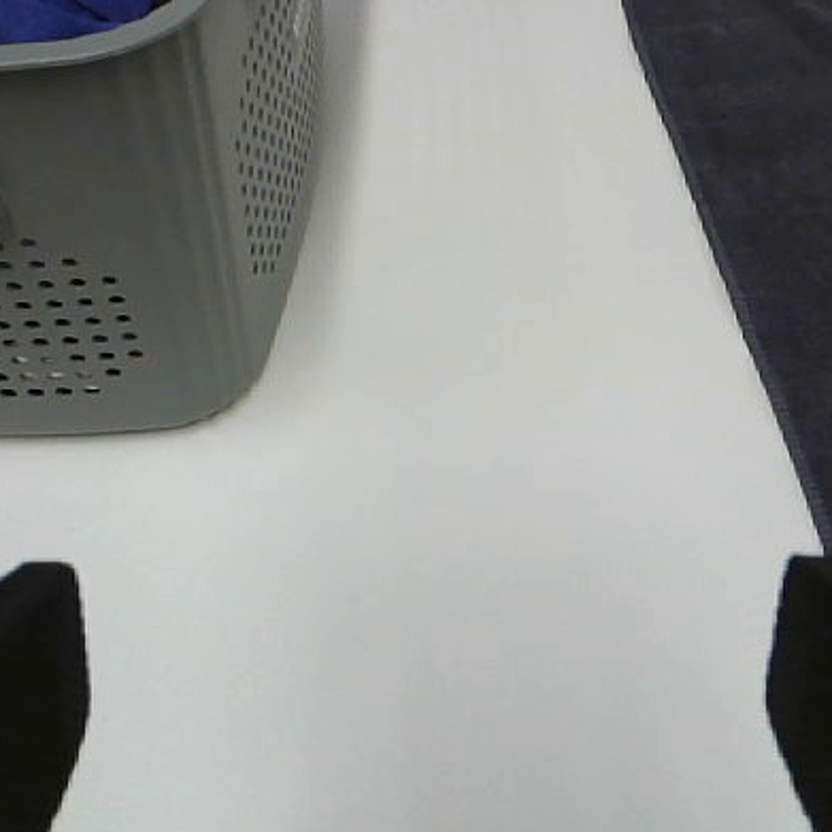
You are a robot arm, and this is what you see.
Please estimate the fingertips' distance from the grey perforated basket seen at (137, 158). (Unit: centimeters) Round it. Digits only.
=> 24
